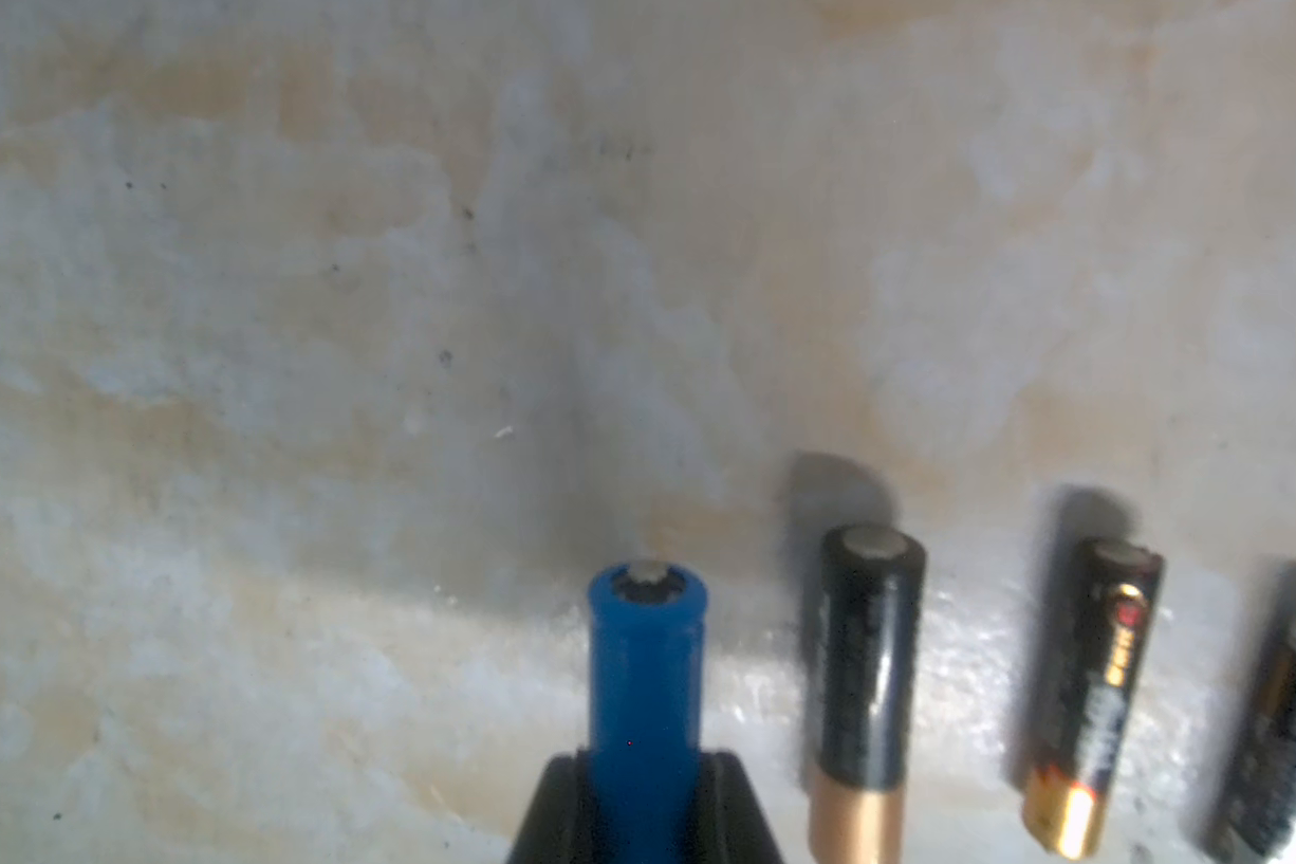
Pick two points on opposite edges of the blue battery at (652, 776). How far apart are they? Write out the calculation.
True size ≈ 1.2 cm
Opposite edges: (590, 776), (696, 776)
Size in the image = 696 - 590 = 106 px
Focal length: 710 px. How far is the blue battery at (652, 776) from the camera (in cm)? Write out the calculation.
Distance from the camera = focal length · true size / size in the image = 710 · 1.2 / 106 = 8.0 cm
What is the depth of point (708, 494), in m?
0.11
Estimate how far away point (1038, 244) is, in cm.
9.4
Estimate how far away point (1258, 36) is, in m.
0.09
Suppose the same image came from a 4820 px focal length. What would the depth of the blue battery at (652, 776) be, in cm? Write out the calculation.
Distance from the camera = focal length · true size / size in the image = 4820 · 1.2 / 106 = 54.6 cm
